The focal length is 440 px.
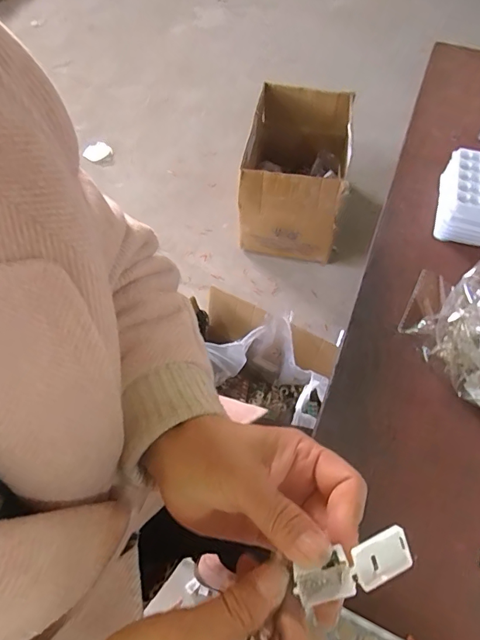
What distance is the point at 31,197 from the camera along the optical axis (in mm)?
221

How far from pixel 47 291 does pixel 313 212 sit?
971 millimetres

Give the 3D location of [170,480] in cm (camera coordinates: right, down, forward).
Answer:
(-3.9, 9.2, 25.3)

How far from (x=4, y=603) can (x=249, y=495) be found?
11.1 centimetres

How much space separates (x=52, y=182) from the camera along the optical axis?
0.226 m

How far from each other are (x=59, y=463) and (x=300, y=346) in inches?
27.33

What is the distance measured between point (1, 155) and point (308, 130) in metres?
1.233

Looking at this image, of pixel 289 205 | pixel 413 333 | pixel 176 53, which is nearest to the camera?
pixel 413 333

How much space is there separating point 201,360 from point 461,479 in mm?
225

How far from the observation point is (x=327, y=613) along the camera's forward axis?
0.652 ft

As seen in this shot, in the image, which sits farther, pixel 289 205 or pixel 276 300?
pixel 276 300

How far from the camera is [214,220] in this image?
4.598 ft

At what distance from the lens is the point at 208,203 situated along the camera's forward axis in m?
1.433

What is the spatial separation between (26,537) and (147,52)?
2.076 meters

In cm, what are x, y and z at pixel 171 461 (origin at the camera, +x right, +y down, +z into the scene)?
(-3.9, 8.1, 25.2)

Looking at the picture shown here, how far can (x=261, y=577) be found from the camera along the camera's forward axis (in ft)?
0.681

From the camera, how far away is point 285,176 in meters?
1.071

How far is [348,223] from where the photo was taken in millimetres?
1522

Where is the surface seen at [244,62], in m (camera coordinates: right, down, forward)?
(0.019, -0.998, 1.678)

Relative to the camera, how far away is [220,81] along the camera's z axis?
165.7cm

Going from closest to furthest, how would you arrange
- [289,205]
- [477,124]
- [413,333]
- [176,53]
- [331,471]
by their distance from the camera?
1. [331,471]
2. [413,333]
3. [477,124]
4. [289,205]
5. [176,53]

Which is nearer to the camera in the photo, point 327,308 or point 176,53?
point 327,308

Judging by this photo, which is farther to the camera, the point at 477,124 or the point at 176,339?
the point at 477,124
